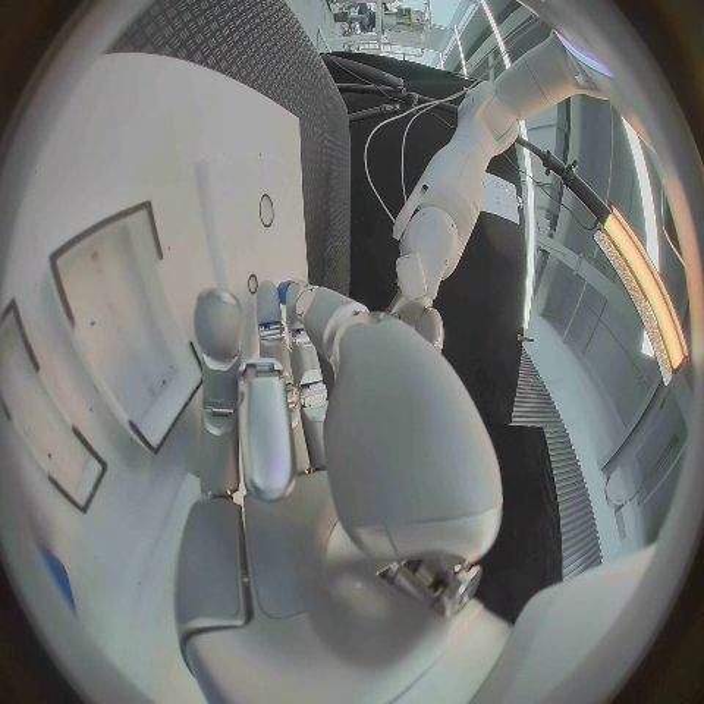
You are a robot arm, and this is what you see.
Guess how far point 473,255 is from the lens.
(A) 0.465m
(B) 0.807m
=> B
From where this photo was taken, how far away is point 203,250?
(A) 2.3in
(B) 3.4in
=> B
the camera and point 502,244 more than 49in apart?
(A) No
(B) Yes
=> A
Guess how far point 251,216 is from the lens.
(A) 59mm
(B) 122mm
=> B
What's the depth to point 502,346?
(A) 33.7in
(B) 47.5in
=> A
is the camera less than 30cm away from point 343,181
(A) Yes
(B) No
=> B
